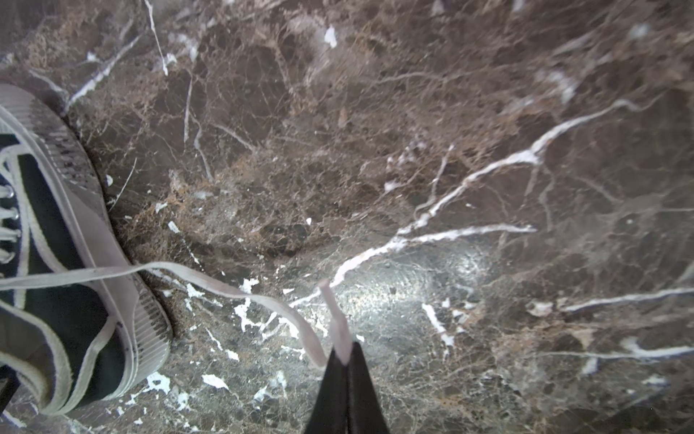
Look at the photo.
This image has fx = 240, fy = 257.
- What's the camera's distance to the point at x=126, y=73 in millimetres?
- about 189 mm
- What's the camera's distance to the point at x=352, y=72 in millimetres?
- about 164 mm
- What's the camera's distance to the point at x=103, y=50 in millimetres?
- about 189 mm
- What's the camera's distance to the point at x=537, y=14 in millimetres?
- about 142 mm
- What's the camera's distance to the point at x=288, y=62 in millimetres?
- about 169 mm
